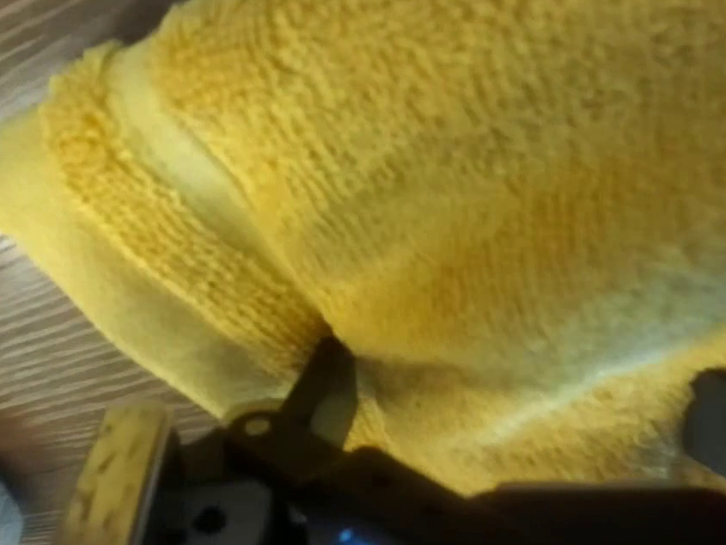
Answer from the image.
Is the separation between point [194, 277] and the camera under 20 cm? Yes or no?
yes
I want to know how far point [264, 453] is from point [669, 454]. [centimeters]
9 cm
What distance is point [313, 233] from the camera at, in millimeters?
126 mm
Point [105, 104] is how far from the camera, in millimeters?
124 mm
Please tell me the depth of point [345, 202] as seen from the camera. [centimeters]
12 cm
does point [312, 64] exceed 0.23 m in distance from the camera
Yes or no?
no
